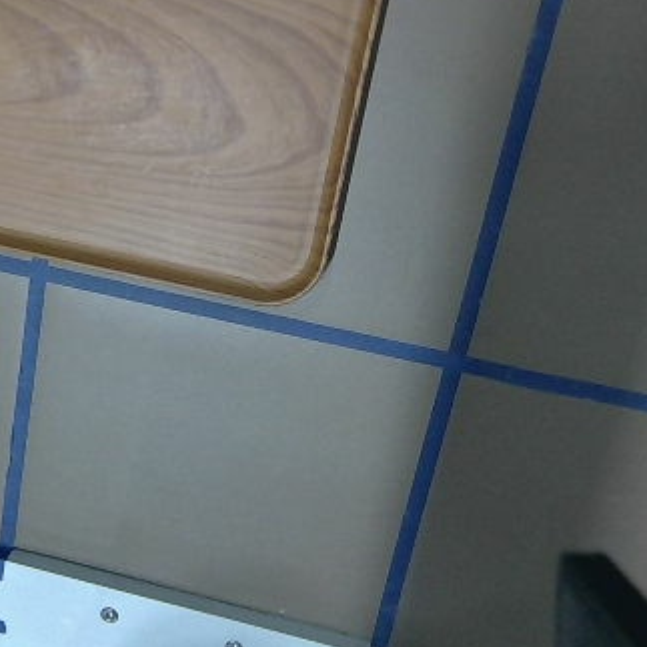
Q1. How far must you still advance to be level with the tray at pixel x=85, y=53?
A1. ~349 millimeters.

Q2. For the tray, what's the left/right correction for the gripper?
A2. Left: 72 millimeters.

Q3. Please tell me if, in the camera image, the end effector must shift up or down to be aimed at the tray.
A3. Up.

